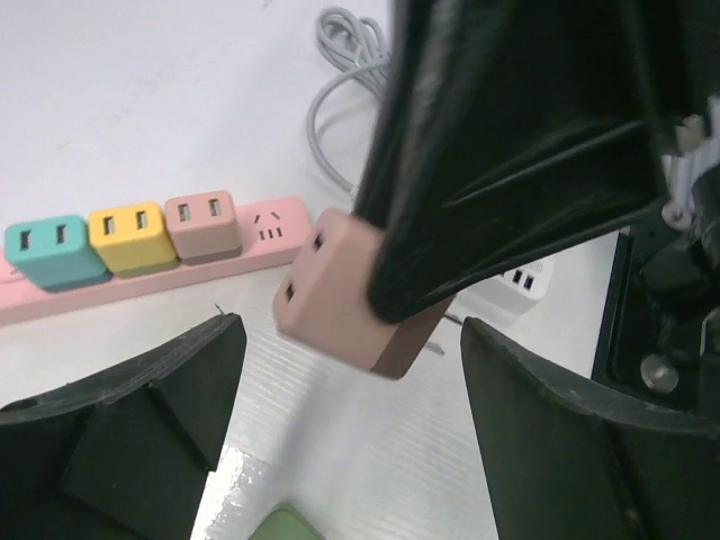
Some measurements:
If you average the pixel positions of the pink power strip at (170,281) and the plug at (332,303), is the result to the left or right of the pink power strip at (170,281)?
right

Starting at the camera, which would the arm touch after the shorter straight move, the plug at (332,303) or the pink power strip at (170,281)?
the plug

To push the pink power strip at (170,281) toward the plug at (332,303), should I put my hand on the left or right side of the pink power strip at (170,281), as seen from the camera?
left

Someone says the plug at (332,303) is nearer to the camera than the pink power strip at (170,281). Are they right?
yes

